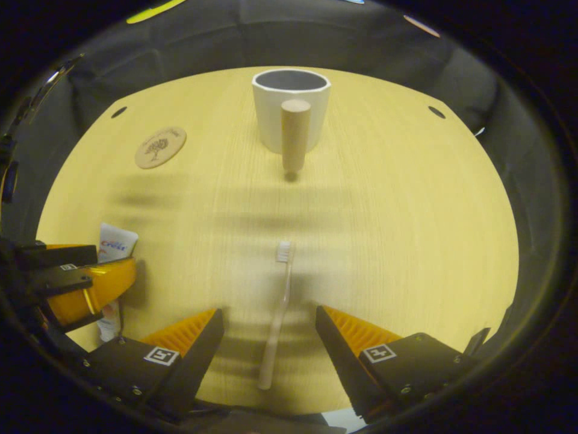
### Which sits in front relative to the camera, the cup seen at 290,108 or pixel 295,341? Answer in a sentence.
Depth-wise, of the cup seen at 290,108 and pixel 295,341, the nearer is the cup seen at 290,108.

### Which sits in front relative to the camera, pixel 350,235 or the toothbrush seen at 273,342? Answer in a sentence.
Depth-wise, of pixel 350,235 and the toothbrush seen at 273,342, the nearer is the toothbrush seen at 273,342.

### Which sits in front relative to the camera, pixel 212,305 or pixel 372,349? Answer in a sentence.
Depth-wise, of pixel 212,305 and pixel 372,349, the nearer is pixel 372,349.

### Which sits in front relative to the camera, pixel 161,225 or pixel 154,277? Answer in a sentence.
Depth-wise, of pixel 161,225 and pixel 154,277, the nearer is pixel 154,277.

